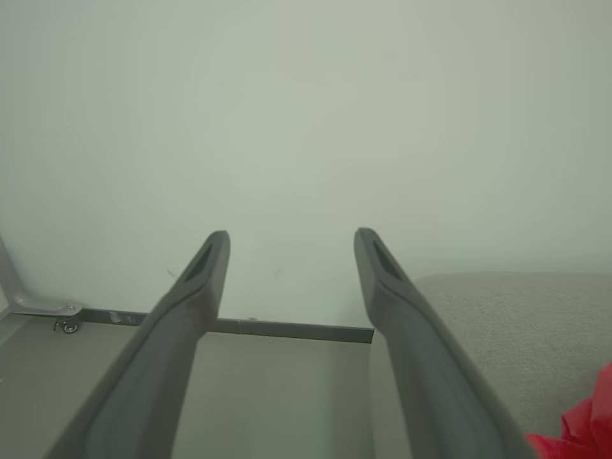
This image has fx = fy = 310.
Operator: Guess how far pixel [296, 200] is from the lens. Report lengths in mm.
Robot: It's roughly 715 millimetres from the lens.
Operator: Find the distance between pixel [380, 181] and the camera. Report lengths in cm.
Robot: The camera is 68.2 centimetres from pixel [380, 181].
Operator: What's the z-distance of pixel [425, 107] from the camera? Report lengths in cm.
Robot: I'd estimate 61.3 centimetres.
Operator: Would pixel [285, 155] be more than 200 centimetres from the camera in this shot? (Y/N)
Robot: N
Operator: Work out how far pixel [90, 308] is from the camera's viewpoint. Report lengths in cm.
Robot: Approximately 91.3 centimetres.
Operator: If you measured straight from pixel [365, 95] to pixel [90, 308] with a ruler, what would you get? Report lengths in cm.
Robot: ~97.2 centimetres
